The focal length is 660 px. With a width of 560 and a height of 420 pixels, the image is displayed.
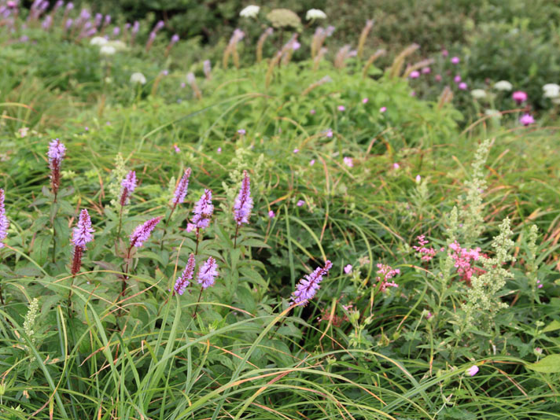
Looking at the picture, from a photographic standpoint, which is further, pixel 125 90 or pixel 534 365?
pixel 125 90

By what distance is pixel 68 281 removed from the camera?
2368 millimetres

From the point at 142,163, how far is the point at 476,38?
15.3 ft

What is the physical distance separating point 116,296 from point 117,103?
3.47m

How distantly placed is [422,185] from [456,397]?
1118 millimetres

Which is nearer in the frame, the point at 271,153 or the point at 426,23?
the point at 271,153

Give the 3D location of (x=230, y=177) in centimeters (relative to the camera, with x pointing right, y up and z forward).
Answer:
(-23, 15, 300)

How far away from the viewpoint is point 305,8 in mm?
8364

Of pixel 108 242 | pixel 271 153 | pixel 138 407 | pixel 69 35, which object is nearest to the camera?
pixel 138 407

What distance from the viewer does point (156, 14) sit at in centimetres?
912

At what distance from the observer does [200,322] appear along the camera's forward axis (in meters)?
2.39

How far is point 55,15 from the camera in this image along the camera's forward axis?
845 centimetres

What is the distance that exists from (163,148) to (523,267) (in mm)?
2157

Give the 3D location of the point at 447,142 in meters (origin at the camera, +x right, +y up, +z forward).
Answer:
(1.23, 0.49, 4.85)

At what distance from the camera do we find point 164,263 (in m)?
2.50

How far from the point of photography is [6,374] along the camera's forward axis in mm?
2257

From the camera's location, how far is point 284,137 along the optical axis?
446cm

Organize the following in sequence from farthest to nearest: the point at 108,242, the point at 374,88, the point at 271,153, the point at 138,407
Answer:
the point at 374,88
the point at 271,153
the point at 108,242
the point at 138,407

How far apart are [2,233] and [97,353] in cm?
57

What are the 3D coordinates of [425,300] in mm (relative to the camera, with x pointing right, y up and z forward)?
(650, -408, 2987)

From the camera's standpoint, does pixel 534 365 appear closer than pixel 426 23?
Yes

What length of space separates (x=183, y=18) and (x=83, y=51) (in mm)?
2285

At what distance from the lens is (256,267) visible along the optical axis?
286 centimetres
